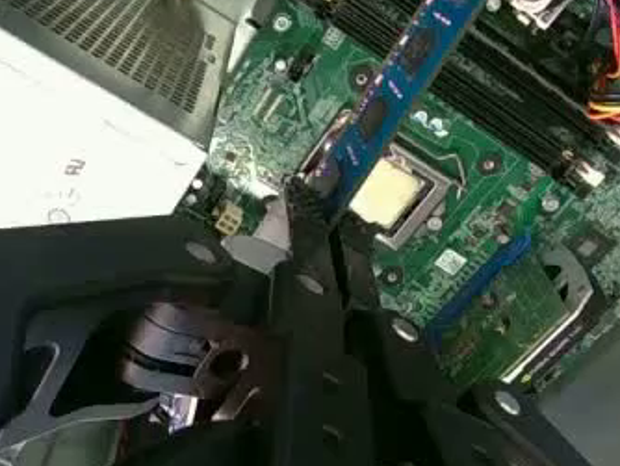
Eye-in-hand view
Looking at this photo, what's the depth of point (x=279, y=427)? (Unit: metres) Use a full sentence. In this image, the depth of point (x=279, y=427) is roughly 0.081 metres.
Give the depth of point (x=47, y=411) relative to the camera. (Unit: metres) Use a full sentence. The distance between the lens and point (x=47, y=411) is 0.092 metres.
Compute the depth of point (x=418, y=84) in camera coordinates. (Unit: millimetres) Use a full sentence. Point (x=418, y=84) is at a depth of 161 millimetres.
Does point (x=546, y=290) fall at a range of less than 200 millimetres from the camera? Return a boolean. false
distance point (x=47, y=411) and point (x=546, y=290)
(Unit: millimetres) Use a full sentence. The Euclidean distance from point (x=47, y=411) to point (x=546, y=290) measures 278 millimetres.
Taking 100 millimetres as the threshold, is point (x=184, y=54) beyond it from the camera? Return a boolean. true
